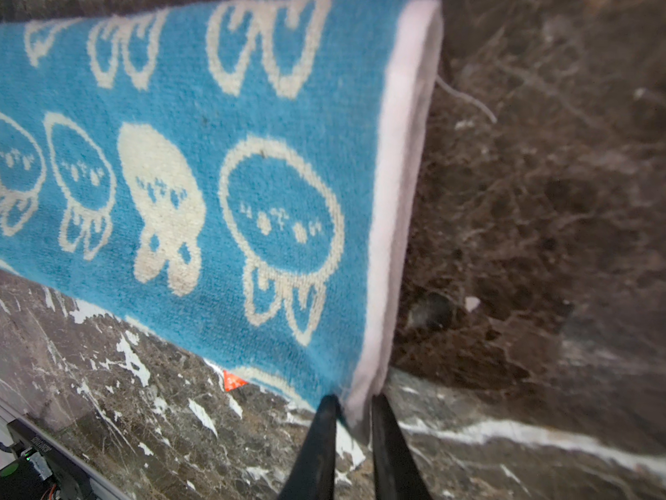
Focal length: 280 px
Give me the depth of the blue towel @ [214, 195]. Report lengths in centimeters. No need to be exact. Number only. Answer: 10
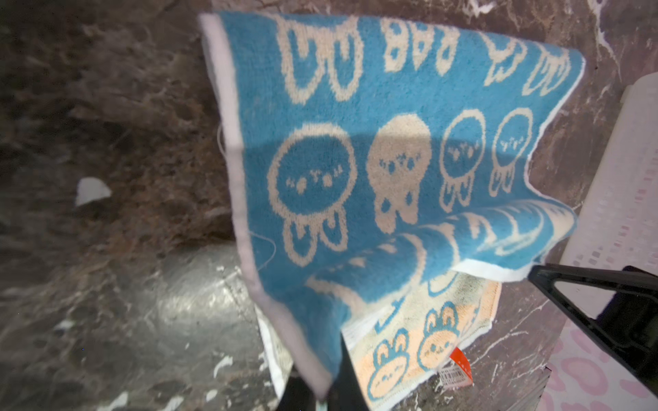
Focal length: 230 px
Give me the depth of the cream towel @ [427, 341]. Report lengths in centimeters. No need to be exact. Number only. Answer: 22
